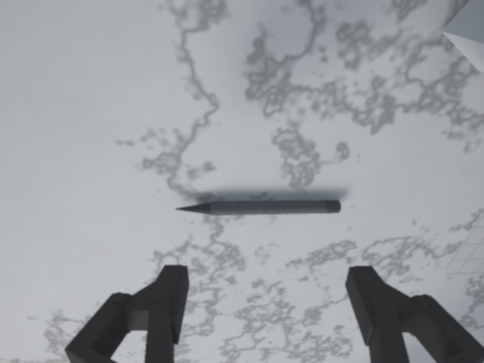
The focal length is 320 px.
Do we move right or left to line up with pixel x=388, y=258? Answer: right
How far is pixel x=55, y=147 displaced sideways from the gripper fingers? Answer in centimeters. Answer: left 11
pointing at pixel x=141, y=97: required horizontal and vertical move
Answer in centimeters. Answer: left 6, up 6
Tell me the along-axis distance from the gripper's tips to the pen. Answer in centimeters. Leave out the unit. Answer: 6
